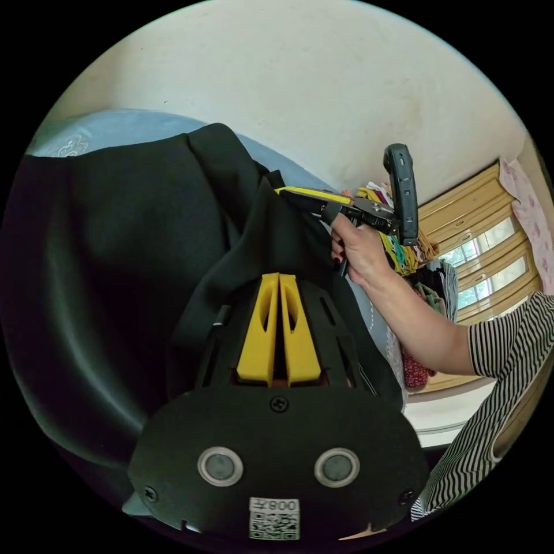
the spot at pixel (314, 142) distance from viewpoint:
46 cm.
measured distance the spot at pixel (337, 170) to the spot at pixel (314, 142):
20 cm.
the spot at pixel (334, 390) depth (from camera):
5 cm.
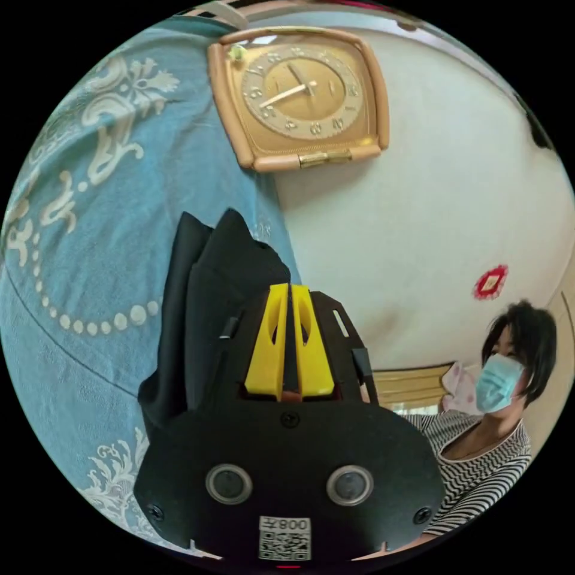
the spot at pixel (156, 298) distance from viewpoint:
19 cm.
measured distance the spot at pixel (341, 294) to the spot at pixel (303, 153):
80 cm.
the spot at pixel (388, 332) depth (from camera):
125 cm.
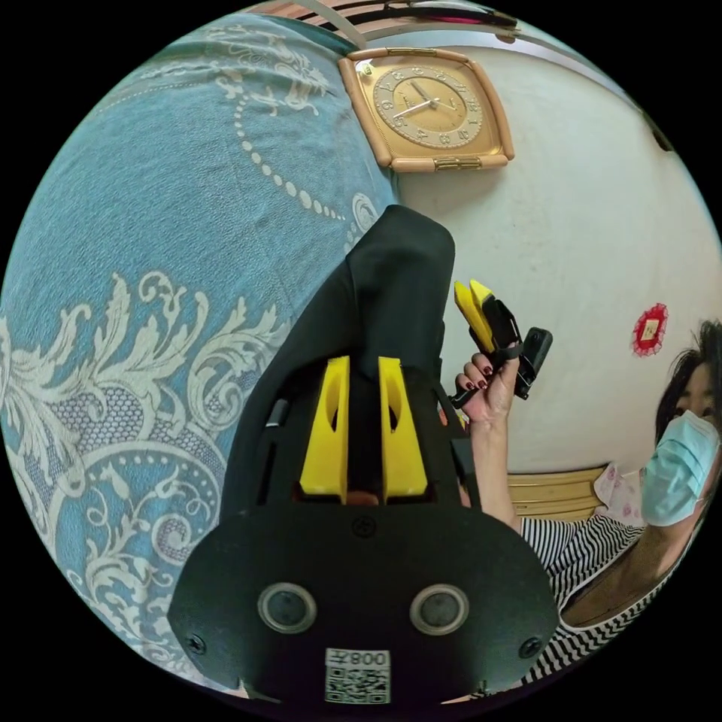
the spot at pixel (192, 439) distance from viewpoint:
11 cm.
measured distance the spot at pixel (192, 439) to the spot at pixel (261, 239):
18 cm.
the spot at pixel (243, 256) depth (from camera):
15 cm.
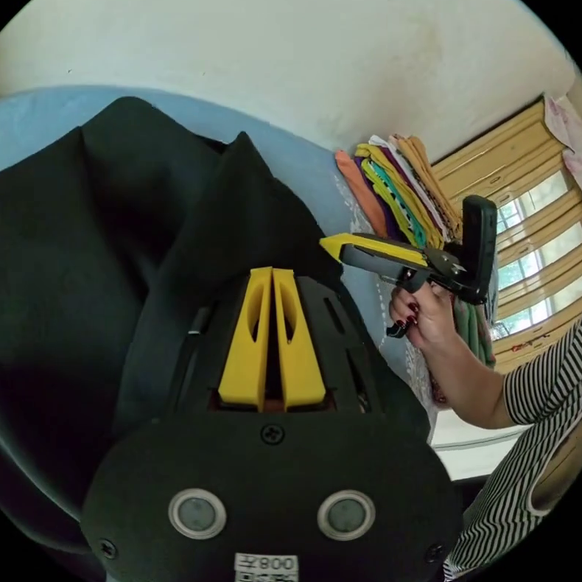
the spot at pixel (366, 192) distance from viewpoint:
61 cm.
measured distance the spot at pixel (217, 103) to the spot at pixel (292, 113):
22 cm.
the spot at pixel (331, 417) depth (from camera):
5 cm.
